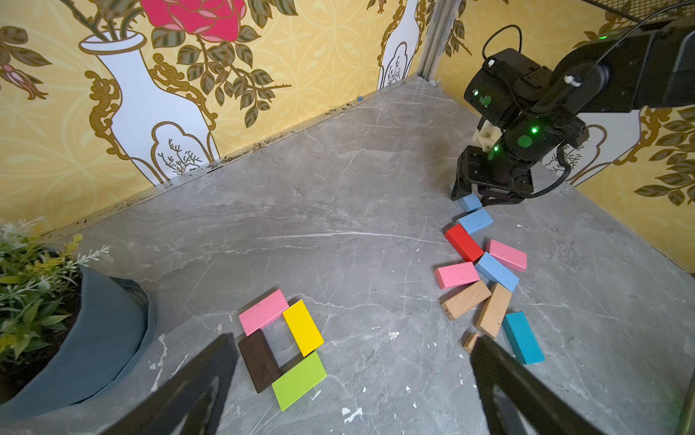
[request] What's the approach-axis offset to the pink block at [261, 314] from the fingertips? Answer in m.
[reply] About 0.166 metres
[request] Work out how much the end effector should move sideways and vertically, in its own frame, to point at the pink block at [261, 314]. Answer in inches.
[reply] Left 4.6 inches, down 6.8 inches
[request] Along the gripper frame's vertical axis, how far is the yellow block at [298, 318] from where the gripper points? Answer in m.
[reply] Down 0.178 metres
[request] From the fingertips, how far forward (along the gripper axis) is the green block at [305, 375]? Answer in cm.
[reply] About 11.4 centimetres
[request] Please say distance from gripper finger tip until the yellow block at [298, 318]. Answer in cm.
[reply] About 25.2 centimetres
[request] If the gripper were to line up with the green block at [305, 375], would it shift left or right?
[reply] Left
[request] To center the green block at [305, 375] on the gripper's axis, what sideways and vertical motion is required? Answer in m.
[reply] Left 0.053 metres, down 0.210 metres
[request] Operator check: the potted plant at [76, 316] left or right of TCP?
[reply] Left
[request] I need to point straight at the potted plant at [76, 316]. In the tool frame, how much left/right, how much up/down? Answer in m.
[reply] Left 0.234 metres, down 0.082 metres
